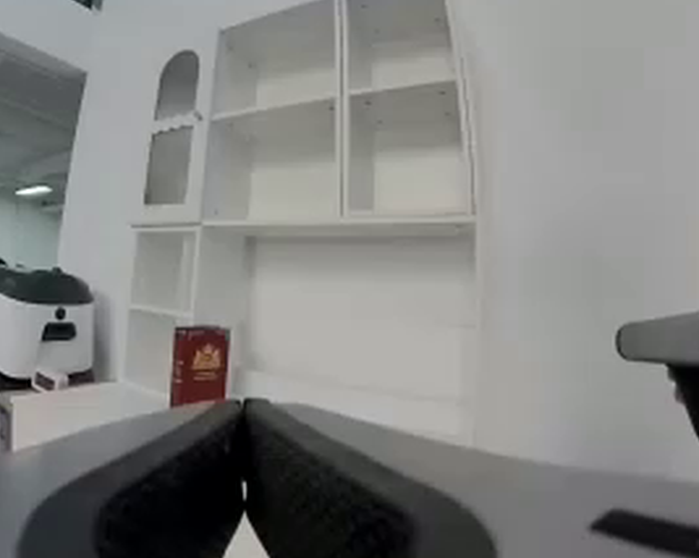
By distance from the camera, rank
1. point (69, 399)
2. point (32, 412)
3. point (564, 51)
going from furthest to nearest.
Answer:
1. point (564, 51)
2. point (69, 399)
3. point (32, 412)

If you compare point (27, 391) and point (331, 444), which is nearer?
point (331, 444)

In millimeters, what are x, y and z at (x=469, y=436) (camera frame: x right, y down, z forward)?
(300, 382, 984)

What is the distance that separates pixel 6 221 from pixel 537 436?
22.297 ft

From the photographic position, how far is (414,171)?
42.92 inches

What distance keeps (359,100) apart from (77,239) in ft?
5.361

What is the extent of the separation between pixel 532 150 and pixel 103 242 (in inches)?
68.45

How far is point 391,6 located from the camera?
941mm

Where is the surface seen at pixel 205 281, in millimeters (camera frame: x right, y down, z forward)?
(-391, 14, 1041)

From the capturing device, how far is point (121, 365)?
1068 millimetres

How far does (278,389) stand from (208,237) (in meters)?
0.496

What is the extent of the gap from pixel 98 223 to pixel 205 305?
1.058 m

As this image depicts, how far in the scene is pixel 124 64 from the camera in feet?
5.514

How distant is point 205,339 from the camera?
982 mm

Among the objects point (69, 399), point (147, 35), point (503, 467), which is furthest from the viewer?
point (147, 35)

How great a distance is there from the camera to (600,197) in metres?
0.920

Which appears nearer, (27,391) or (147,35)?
(27,391)

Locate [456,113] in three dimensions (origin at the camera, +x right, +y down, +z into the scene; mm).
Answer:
(297, -420, 1005)

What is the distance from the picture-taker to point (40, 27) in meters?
1.502

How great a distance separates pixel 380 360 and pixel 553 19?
3.445ft

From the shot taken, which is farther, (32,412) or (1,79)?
(1,79)

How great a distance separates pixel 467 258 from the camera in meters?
1.067

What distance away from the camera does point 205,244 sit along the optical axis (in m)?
1.031
